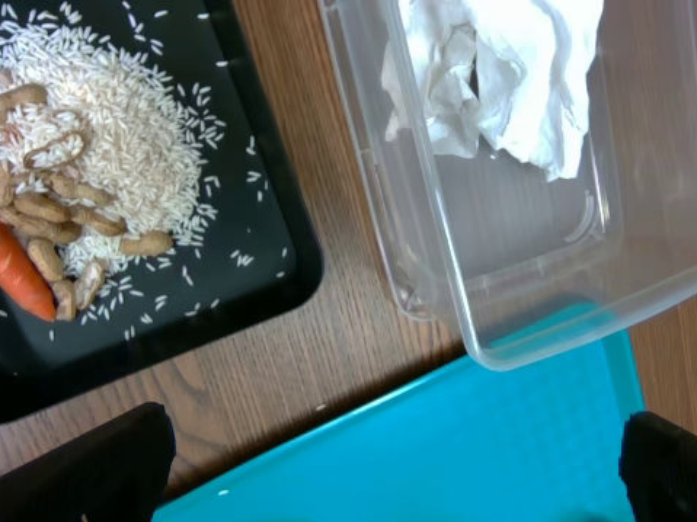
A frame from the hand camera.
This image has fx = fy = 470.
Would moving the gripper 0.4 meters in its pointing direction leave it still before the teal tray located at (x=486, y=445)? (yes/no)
no
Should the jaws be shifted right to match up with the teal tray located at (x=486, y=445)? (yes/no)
yes
